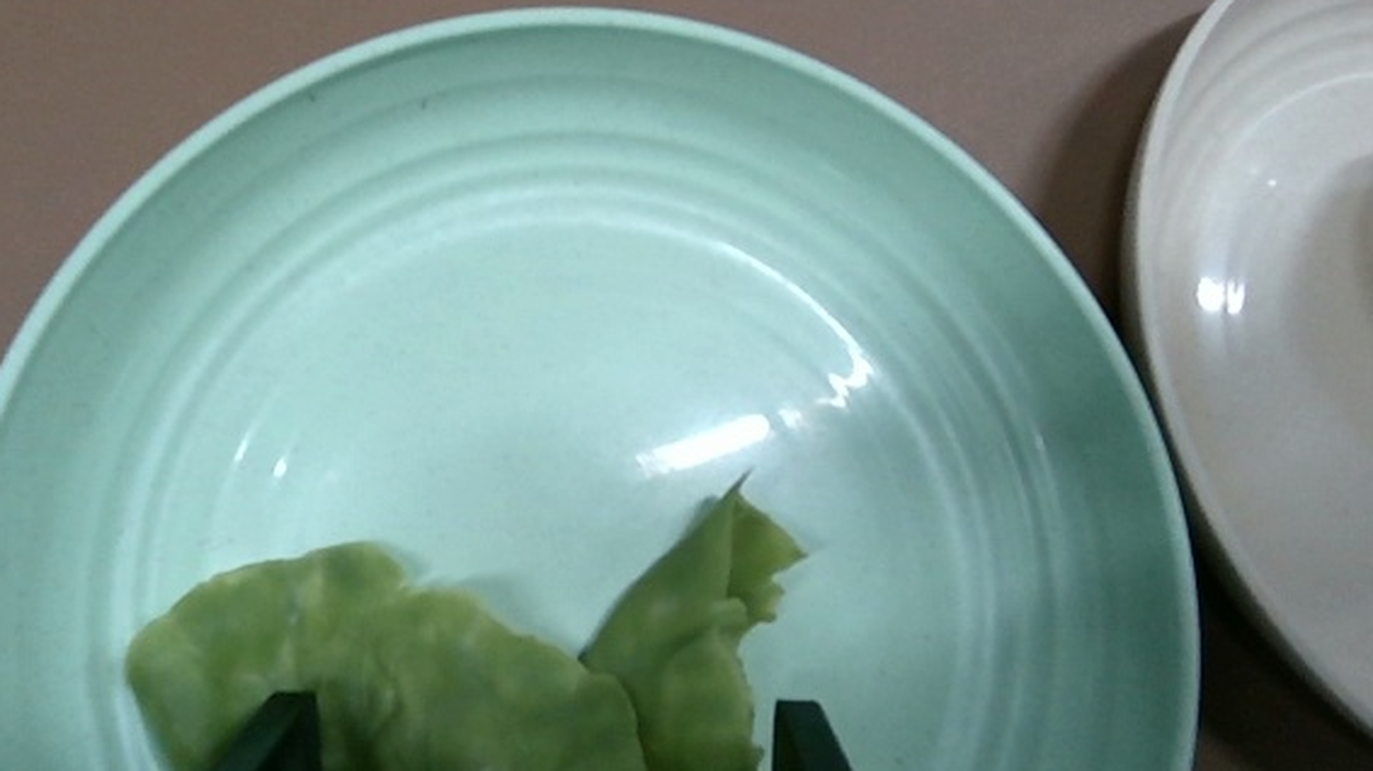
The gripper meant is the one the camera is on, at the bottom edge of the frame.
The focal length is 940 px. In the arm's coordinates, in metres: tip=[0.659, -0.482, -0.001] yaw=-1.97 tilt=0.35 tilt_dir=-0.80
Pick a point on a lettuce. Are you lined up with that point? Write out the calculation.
Lettuce: pixel (500, 757)
Going straight down, the gripper lands at: (545, 758)
Error right in the image ≈ -0.008 m
Error up in the image ≈ 0.002 m
Image right, in the arm's axes = (cos(yaw), sin(yaw)) = (cos(-1.97), sin(-1.97)) = (-0.389, -0.921)
Image up, in the arm's axes = (-sin(yaw), cos(yaw)) = (0.921, -0.389)
Move = error right × image right + error up × image up = -0.008 × (-0.389, -0.921) + 0.002 × (0.921, -0.389) = (0.005, 0.007) m
Goal = tip + move = (0.659, -0.482) + (0.005, 0.007) = (0.664, -0.475) m
Length of the move = √(0.005² + 0.007²) = 0.009 m
Lined up (within 0.02 m)? 0.009 < 0.02, so yes
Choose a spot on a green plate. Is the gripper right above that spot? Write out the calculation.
Green plate: pixel (551, 299)
Going straight down, the gripper lands at: (545, 758)
Error right in the image ≈ 0.001 m
Error up in the image ≈ 0.084 m
Image right, in the arm's axes = (cos(yaw), sin(yaw)) = (cos(-1.97), sin(-1.97)) = (-0.389, -0.921)
Image up, in the arm's axes = (-sin(yaw), cos(yaw)) = (0.921, -0.389)
Move = error right × image right + error up × image up = 0.001 × (-0.389, -0.921) + 0.084 × (0.921, -0.389) = (0.077, -0.034) m
Goal = tip + move = (0.659, -0.482) + (0.077, -0.034) = (0.736, -0.516) m
Length of the move = √(0.077² + (-0.034)²) = 0.084 m
Lined up (within 0.02 m)? 0.084 ≥ 0.02, so no
